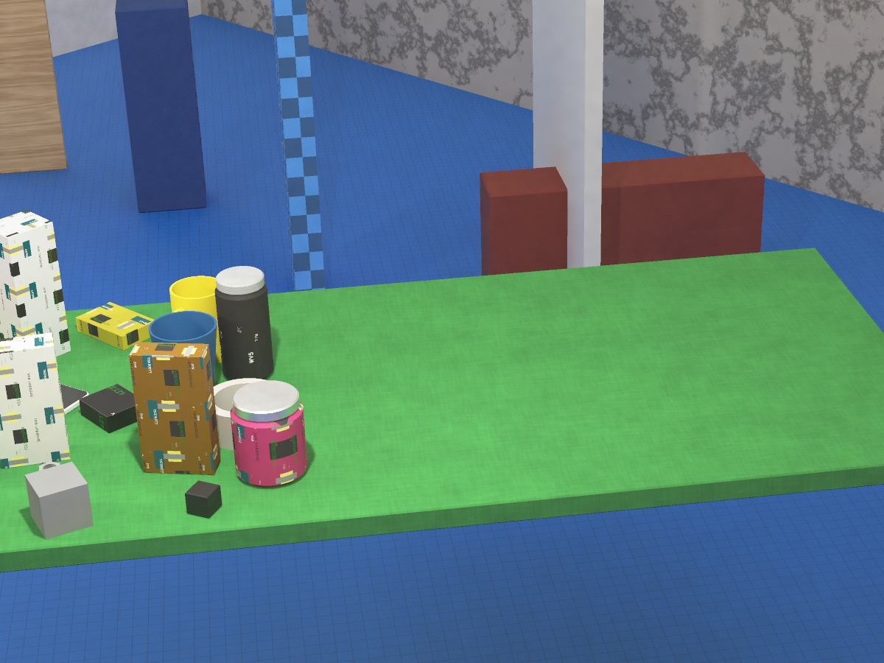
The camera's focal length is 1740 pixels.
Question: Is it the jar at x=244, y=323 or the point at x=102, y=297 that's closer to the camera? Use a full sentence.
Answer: Depth-wise, of the jar at x=244, y=323 and the point at x=102, y=297, the nearer is the jar at x=244, y=323.

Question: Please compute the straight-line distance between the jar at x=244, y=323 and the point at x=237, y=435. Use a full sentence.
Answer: Measured in 3D, the distance from the jar at x=244, y=323 to the point at x=237, y=435 is 0.25 m.

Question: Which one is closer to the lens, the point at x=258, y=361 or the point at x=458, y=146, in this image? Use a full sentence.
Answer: Measured from the camera, the closer of the point at x=258, y=361 and the point at x=458, y=146 is the point at x=258, y=361.

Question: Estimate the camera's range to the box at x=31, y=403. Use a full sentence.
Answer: The box at x=31, y=403 sits 2.14 m from the camera.

